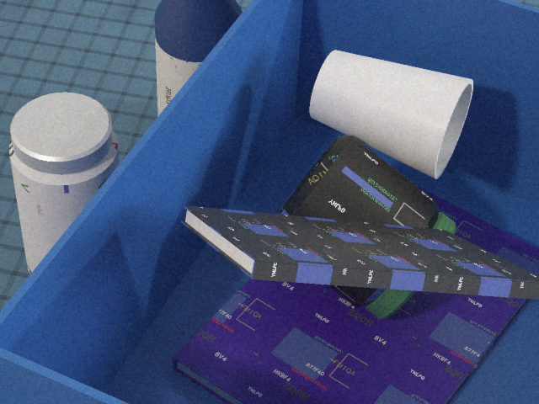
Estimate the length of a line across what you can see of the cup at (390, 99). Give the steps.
True size ≈ 5.7 cm
Edge pixels: (373, 148), (403, 65)
Size in pixels = √((403 − 373)² + (148 − 65)²) = 88 px
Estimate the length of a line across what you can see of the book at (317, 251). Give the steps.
True size ≈ 18.2 cm
Edge pixels: (204, 241), (528, 271)
Size in pixels = √((528 − 204)² + (271 − 241)²) = 325 px
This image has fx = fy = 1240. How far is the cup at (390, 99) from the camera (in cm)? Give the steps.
Depth = focal length × true size ÷ size in pixels = 1240 × 5.7 ÷ 88 = 80.3 cm
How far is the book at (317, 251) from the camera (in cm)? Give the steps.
Depth = focal length × true size ÷ size in pixels = 1240 × 18.2 ÷ 325 = 69.4 cm
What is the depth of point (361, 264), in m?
0.637
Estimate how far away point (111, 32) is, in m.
1.058
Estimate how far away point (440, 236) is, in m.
0.755
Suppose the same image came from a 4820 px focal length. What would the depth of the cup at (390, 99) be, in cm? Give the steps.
Depth = focal length × true size ÷ size in pixels = 4820 × 5.7 ÷ 88 = 312.2 cm
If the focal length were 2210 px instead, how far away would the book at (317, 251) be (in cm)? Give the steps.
Depth = focal length × true size ÷ size in pixels = 2210 × 18.2 ÷ 325 = 123.8 cm
